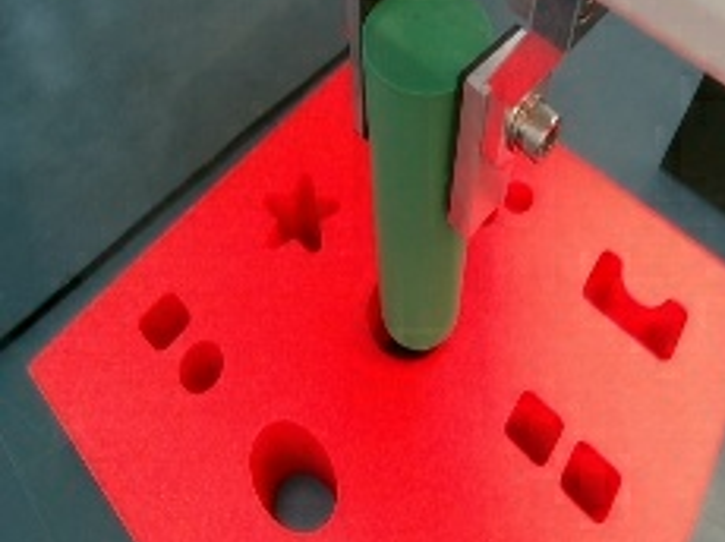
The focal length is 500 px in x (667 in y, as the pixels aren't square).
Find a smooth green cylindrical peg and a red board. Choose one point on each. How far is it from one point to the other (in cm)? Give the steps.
Smooth green cylindrical peg: at (417, 45), depth ≈ 12.3 cm
Red board: at (537, 480), depth ≈ 18.4 cm
Offset in the image plane ≈ 11.3 cm
Depth offset = 18.4 − 12.3 = 6.1 cm
Distance = √(offset in the image plane² + depth offset²) = √(11.3² + 6.1²) = 12.8 cm
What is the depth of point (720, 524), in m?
0.226
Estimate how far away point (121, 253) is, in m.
0.286
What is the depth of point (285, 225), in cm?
25.3
